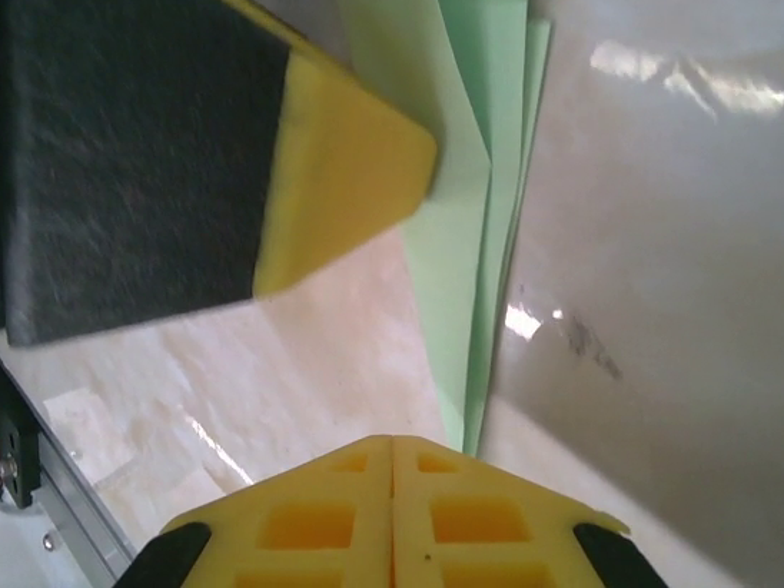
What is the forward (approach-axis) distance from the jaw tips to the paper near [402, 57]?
Roughly 46 millimetres ahead of the tips.
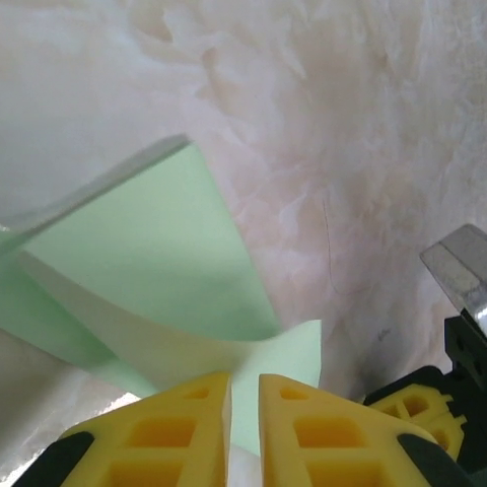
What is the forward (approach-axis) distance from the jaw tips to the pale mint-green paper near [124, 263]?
Roughly 28 millimetres ahead of the tips.
